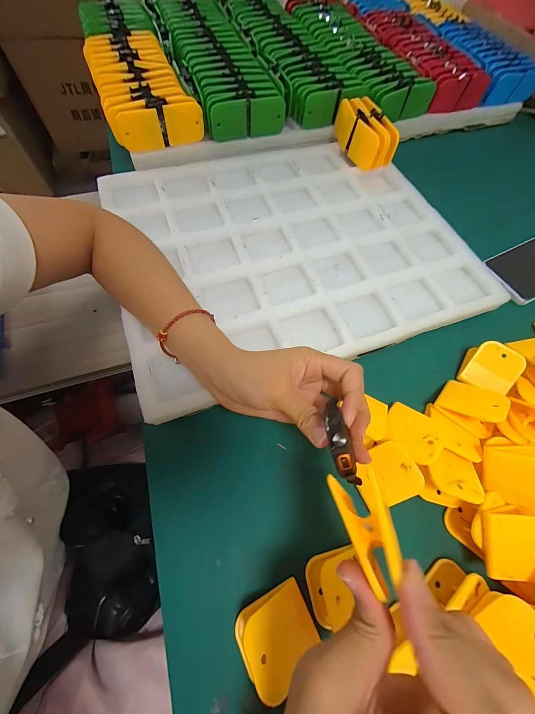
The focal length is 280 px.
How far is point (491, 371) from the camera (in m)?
0.289
